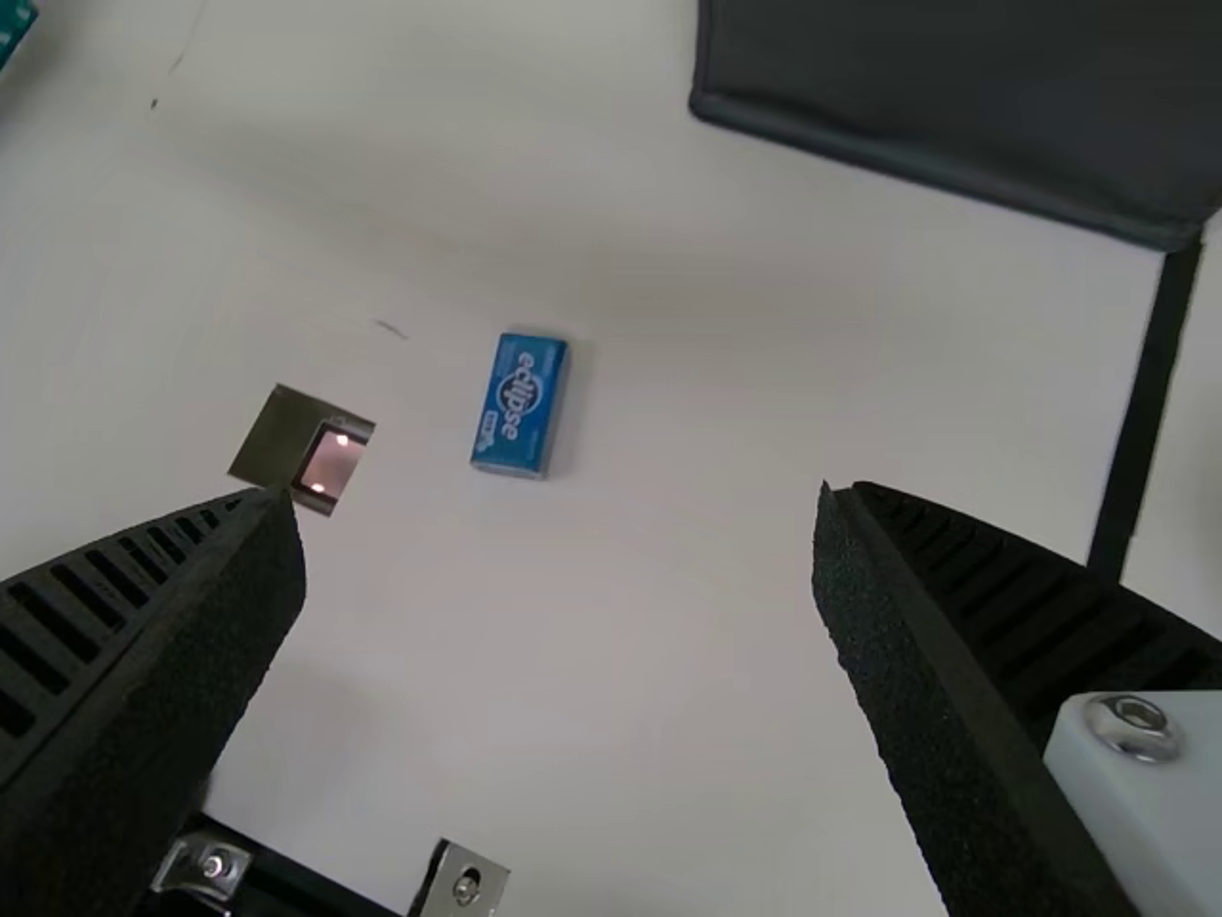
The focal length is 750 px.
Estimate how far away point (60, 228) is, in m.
0.492
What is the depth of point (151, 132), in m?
0.506
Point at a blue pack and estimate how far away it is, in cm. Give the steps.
Position in the image: (520, 402)
Opposite edges: (507, 472), (530, 337)
Size in pixels = √((530 − 507)² + (472 − 337)²) = 137 px
Real size ≈ 7.8 cm
Distance from the camera = focal length × real size ÷ size in pixels = 750 × 7.8 ÷ 137 = 42.7 cm
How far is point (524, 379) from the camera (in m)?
0.412
